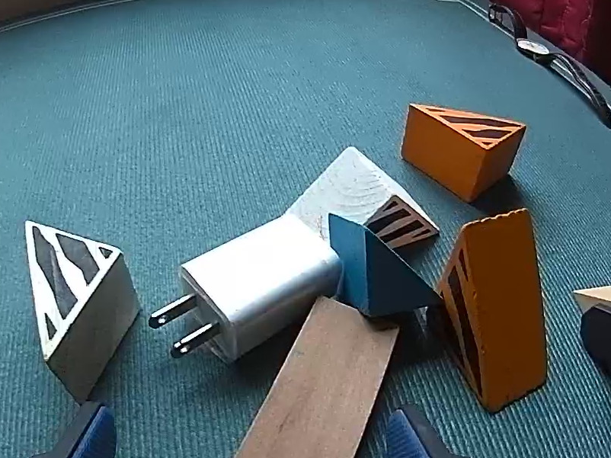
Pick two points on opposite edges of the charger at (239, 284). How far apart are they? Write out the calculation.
True size ≈ 3.1 cm
Edge pixels: (216, 248), (271, 335)
Size in pixels = √((271 − 216)² + (335 − 248)²) = 103 px
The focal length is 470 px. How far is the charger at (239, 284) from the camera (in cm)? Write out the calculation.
Depth = focal length × true size ÷ size in pixels = 470 × 3.1 ÷ 103 = 14.1 cm
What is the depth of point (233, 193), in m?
0.190
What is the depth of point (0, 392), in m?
0.135
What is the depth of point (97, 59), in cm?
28.2
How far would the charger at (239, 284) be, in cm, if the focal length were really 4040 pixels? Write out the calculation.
Depth = focal length × true size ÷ size in pixels = 4040 × 3.1 ÷ 103 = 121.6 cm
